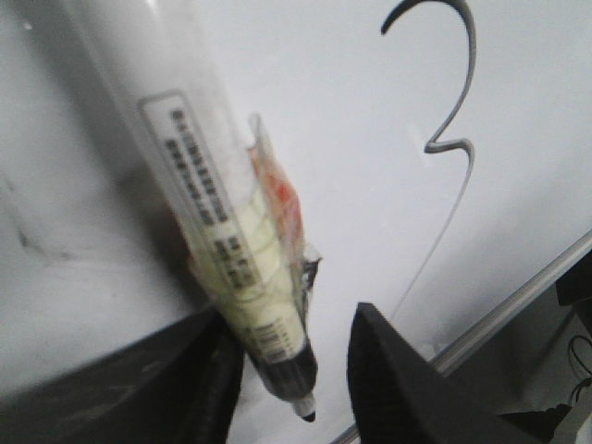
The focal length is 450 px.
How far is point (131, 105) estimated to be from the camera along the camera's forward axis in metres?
0.069

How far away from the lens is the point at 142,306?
0.096 m

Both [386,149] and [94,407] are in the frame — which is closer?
[94,407]

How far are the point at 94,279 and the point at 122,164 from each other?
23 mm

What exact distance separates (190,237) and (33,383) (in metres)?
0.041

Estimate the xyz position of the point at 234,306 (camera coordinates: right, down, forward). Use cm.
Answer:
(-1.3, 2.1, 9.4)

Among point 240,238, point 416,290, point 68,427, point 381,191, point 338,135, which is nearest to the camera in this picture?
point 68,427

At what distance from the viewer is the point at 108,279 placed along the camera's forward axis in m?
0.088

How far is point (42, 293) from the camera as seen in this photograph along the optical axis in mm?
81

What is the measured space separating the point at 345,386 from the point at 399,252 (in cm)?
6.2

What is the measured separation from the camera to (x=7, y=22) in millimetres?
62

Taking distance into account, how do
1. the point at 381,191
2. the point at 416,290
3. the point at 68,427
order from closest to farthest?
the point at 68,427
the point at 381,191
the point at 416,290

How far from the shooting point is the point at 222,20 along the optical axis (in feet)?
0.255

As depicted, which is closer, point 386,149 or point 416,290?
point 386,149

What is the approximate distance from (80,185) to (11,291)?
21mm

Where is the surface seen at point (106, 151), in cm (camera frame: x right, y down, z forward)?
(-3.2, -0.9, 7.8)

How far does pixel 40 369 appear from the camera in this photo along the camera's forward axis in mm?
86

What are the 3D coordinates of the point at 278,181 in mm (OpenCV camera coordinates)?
(-4, -5, 101)

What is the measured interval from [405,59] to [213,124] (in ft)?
0.183

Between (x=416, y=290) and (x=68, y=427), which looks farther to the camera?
(x=416, y=290)

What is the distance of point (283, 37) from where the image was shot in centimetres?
8.5

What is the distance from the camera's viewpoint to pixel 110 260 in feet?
0.286

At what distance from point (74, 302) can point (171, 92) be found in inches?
1.77
